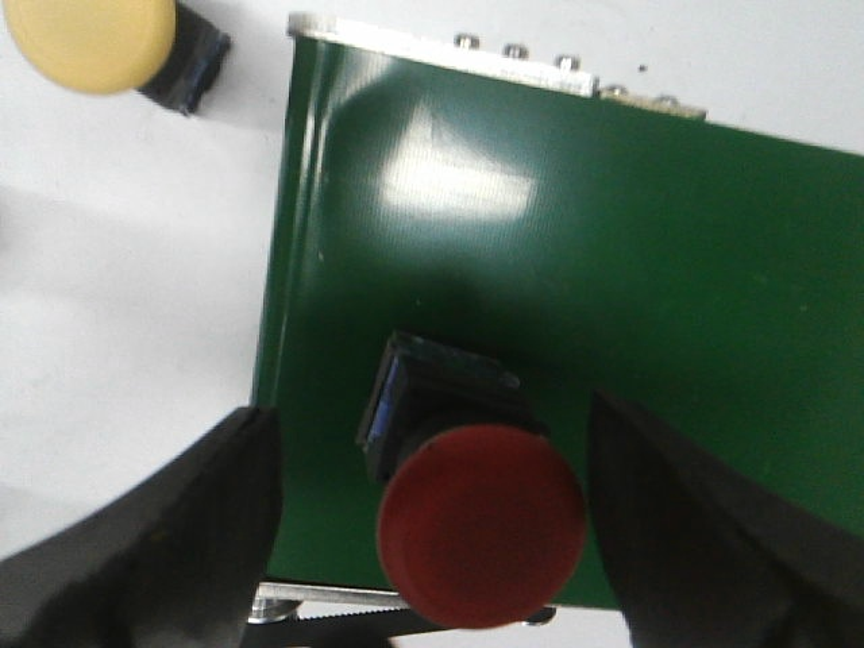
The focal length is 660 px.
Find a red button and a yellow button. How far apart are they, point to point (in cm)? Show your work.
Red button: pixel (481, 516), depth ≈ 11.2 cm
Yellow button: pixel (95, 46), depth ≈ 15.9 cm
Gap across the image ≈ 13.1 cm
Depth gap = 15.9 − 11.2 = 4.7 cm
Straight-line distance = √(gap across the image² + depth gap²) = √(13.1² + 4.7²) = 13.9 cm
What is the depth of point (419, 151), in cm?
17.8
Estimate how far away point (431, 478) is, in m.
0.111
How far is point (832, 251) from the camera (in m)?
0.198
